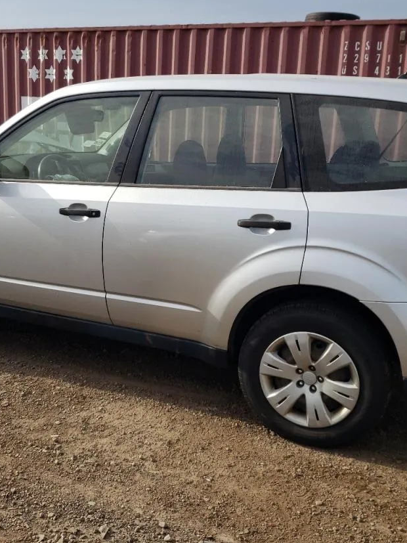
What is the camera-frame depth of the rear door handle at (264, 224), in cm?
313.9
